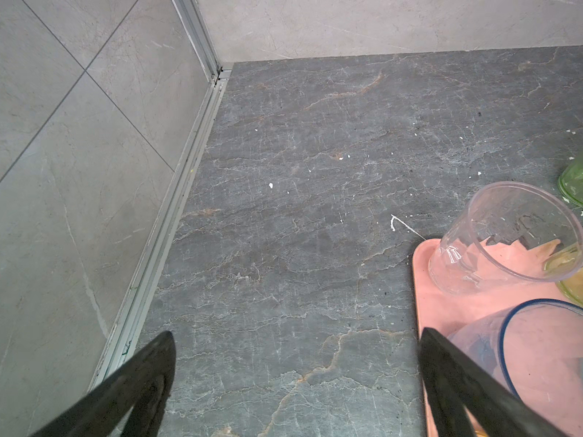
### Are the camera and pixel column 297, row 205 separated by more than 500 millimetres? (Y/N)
N

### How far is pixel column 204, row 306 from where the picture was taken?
roughly 354 millimetres

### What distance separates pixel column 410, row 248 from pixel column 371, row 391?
roughly 173 millimetres

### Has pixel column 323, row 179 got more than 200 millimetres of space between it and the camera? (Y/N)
Y

